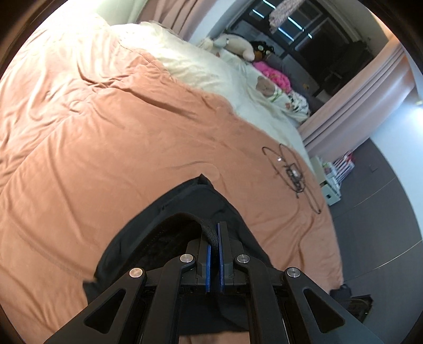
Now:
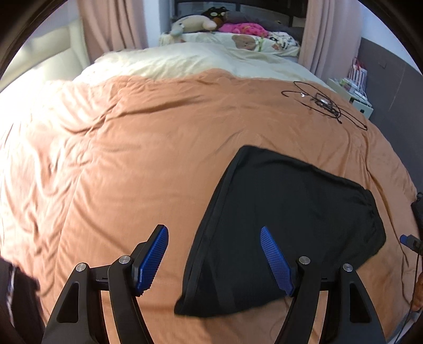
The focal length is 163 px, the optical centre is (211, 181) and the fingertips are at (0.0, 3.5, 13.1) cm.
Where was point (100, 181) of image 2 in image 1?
[78, 135]
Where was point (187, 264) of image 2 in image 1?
[112, 240]
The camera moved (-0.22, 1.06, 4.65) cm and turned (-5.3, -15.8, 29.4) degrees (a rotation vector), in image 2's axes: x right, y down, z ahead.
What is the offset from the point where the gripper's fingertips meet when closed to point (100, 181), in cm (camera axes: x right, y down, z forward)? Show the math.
Match in image 1: (78, 135)
Lens distortion: too large to triangulate
Depth by eye ~ 26.4 cm
Right of the camera ~ -21.7 cm
Down from the camera ~ 0.1 cm
Offset = (right, down, depth) - fingertips = (-21.7, 0.1, 26.4) - (0.0, 3.5, 13.1) = (-21.7, -3.4, 13.3) cm
Would closing now pinch that exact spot? no
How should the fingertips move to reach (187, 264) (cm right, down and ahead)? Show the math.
Match in image 1: (112, 240)
Lens distortion: too large to triangulate
Depth by eye ~ 19.1 cm
Right of the camera ~ -3.2 cm
Down from the camera ~ 10.8 cm
Offset = (right, down, depth) - fingertips = (-3.2, 10.8, 19.1) - (0.0, 3.5, 13.1) = (-3.2, 7.3, 6.0) cm
Would closing now pinch that exact spot? no
